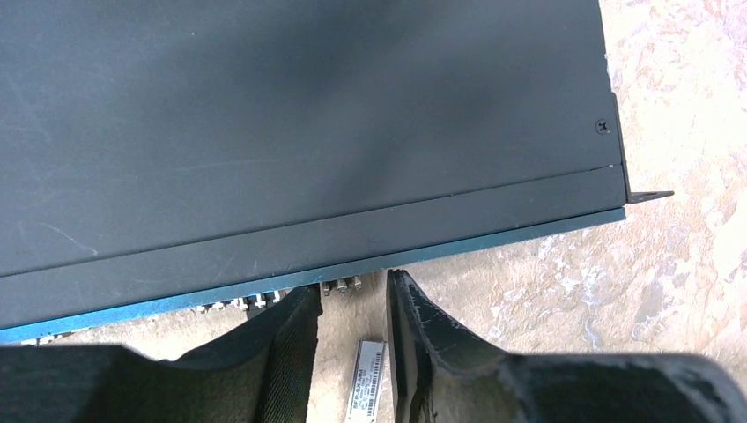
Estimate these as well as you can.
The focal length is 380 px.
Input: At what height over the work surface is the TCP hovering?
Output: I'd estimate 0.022 metres.
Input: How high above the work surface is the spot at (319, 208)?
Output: Its height is 0.043 metres.
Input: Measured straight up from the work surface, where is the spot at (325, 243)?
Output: Its height is 0.043 metres.
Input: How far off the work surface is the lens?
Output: It's 0.169 metres up.
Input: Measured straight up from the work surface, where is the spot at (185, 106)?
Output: It's 0.042 metres up.
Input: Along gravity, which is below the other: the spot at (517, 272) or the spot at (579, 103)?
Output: The spot at (517, 272) is lower.
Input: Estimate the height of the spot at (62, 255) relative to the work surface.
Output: It's 0.042 metres up.
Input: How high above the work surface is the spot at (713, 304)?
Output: Its height is 0.000 metres.
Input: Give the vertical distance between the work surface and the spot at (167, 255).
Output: Its height is 0.043 metres.
